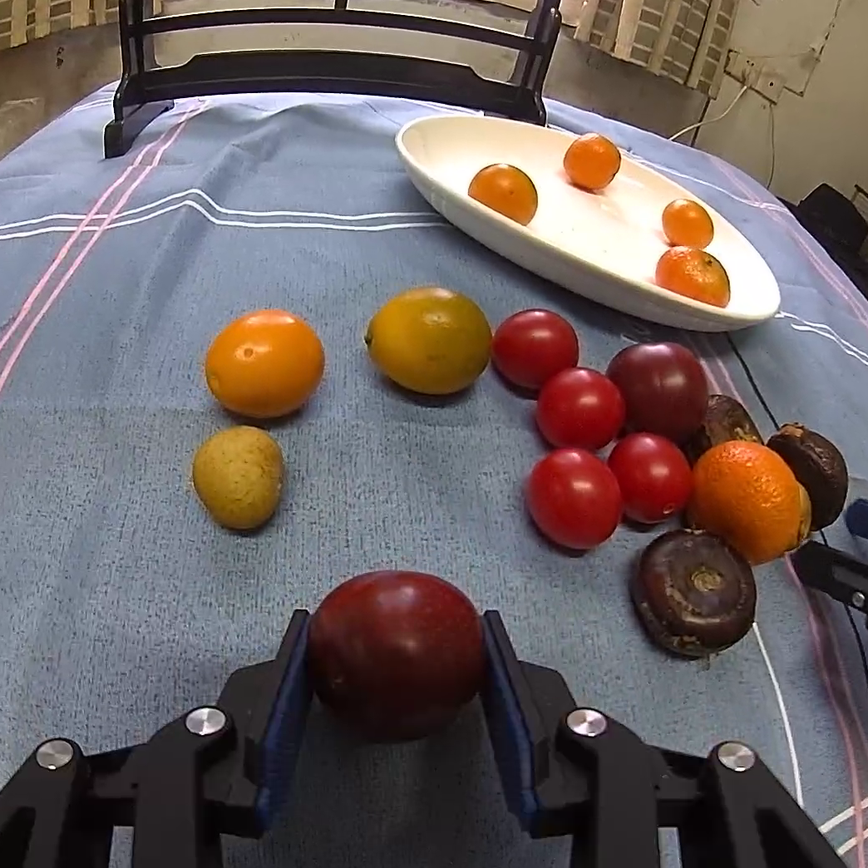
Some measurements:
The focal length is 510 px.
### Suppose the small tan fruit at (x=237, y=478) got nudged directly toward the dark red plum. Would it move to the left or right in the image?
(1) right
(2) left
(1)

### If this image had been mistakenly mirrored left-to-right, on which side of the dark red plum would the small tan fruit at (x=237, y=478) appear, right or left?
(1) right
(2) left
(1)

